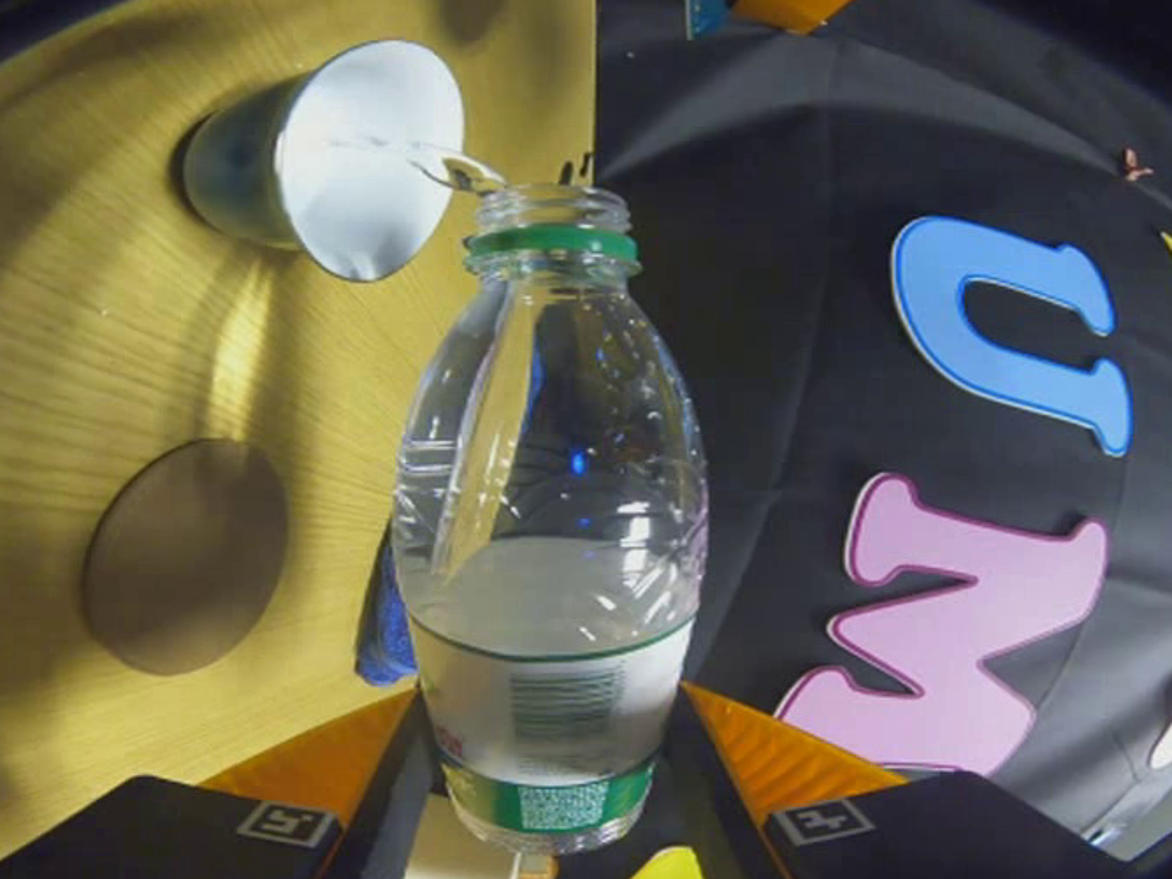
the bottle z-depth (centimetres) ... 9.2
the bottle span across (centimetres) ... 6.2
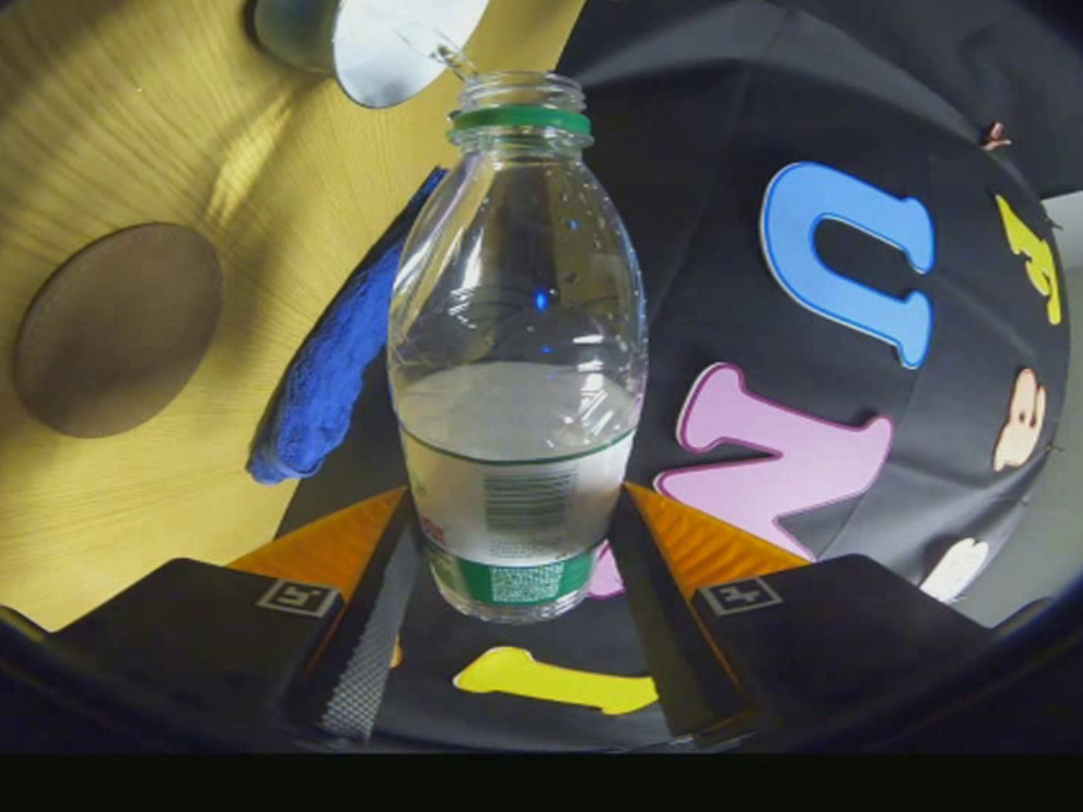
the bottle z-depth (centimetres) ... 9.0
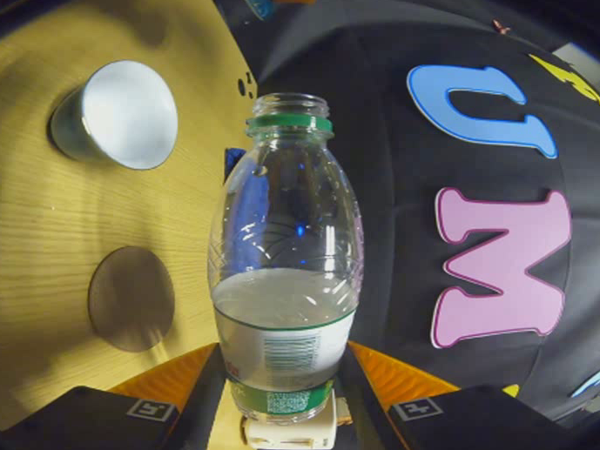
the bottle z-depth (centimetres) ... 9.0
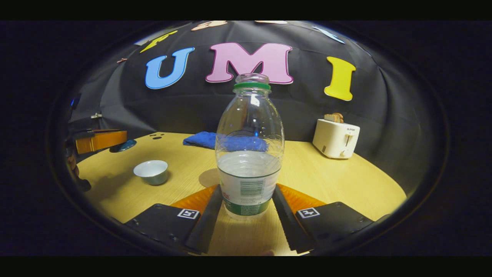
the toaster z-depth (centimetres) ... 35.2
